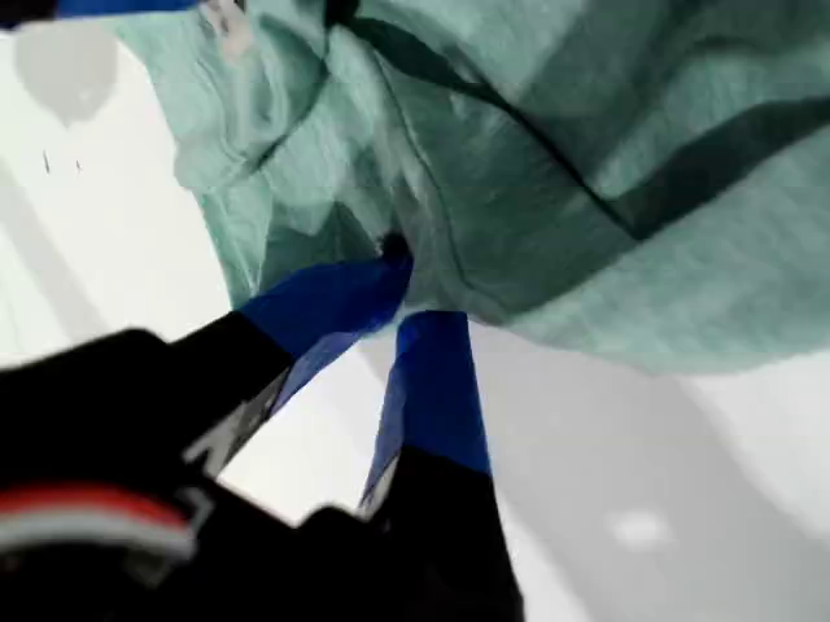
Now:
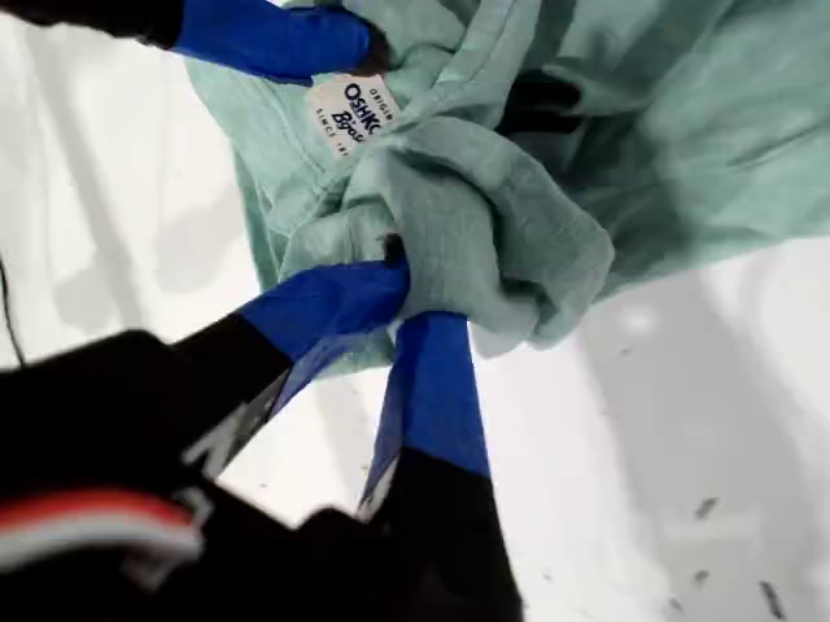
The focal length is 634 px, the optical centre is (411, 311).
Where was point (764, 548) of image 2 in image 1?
out of view
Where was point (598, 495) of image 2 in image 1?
out of view
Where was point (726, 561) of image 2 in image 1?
out of view
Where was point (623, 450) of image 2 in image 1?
out of view
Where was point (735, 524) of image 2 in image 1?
out of view
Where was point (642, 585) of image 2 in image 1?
out of view
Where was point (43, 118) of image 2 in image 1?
out of view
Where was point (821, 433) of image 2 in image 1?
out of view
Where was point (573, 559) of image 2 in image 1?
out of view
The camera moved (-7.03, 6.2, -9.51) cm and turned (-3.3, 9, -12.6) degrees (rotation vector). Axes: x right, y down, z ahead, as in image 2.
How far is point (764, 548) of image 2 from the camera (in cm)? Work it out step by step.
In image 1: out of view, so can't triangulate
Depth ~ 25.6 cm
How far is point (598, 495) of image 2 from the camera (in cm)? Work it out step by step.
In image 1: out of view, so can't triangulate
Depth ~ 28.6 cm
